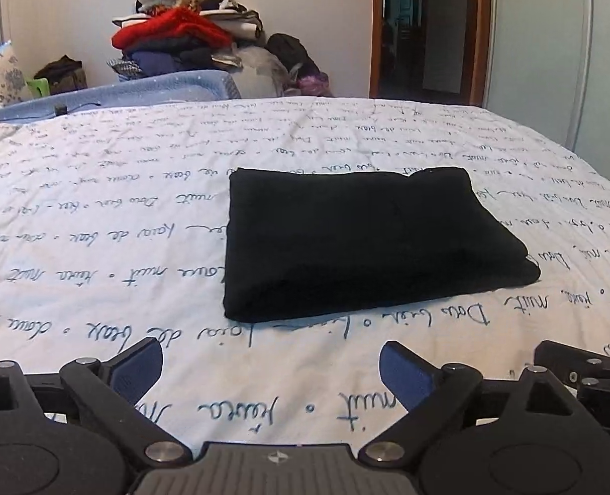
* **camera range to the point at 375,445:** 6 cm.
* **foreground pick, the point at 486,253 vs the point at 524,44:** The point at 486,253.
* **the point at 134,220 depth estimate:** 36 cm.
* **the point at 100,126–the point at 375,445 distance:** 82 cm.
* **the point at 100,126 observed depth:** 68 cm.
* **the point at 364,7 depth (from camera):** 224 cm.
